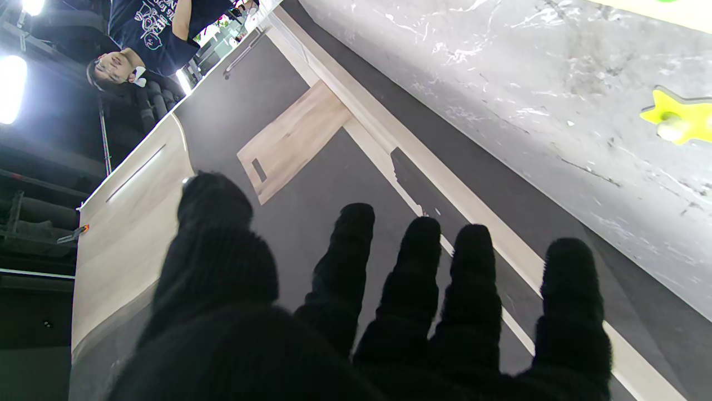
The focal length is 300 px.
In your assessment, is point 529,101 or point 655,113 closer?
point 655,113

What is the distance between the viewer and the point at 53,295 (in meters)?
1.244

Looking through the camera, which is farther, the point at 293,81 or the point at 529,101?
the point at 293,81

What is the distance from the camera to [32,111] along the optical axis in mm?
1695

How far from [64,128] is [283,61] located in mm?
1801

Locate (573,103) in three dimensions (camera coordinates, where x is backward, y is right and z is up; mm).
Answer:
(-229, 163, 70)

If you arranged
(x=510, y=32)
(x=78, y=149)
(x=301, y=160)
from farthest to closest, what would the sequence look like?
1. (x=78, y=149)
2. (x=301, y=160)
3. (x=510, y=32)

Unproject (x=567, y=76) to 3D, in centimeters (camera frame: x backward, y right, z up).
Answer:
(-21.3, 14.7, 8.5)

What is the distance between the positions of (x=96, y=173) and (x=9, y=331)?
977 mm

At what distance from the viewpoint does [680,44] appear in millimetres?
139

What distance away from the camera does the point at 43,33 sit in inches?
72.75

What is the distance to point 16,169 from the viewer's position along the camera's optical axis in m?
1.515

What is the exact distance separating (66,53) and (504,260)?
2.900 meters

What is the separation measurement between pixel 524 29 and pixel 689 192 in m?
0.157

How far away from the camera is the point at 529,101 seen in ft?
0.887

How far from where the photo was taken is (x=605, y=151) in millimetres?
239

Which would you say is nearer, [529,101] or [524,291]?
[529,101]

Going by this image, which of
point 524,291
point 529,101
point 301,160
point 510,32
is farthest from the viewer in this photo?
point 301,160

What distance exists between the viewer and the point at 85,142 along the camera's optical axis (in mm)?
1850

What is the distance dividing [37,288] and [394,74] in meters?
1.669

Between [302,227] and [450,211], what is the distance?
0.302 metres

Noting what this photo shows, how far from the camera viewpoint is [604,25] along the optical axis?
0.164 m

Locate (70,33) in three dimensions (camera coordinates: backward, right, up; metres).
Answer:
(-1.959, -1.900, 1.069)
